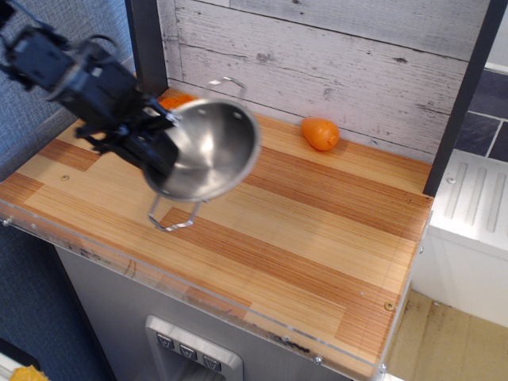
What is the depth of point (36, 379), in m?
0.254
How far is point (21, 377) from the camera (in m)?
0.255
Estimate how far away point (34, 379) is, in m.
0.254
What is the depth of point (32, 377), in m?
0.255
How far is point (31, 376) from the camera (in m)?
0.255
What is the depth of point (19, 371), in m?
0.257
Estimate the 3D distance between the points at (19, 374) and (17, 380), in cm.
0.3
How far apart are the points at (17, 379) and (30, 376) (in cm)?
0.7
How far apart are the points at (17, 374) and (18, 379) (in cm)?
0.3
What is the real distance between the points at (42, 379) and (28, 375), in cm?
0.8
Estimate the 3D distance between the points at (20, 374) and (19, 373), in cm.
0.1
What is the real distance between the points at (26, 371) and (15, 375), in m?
0.006
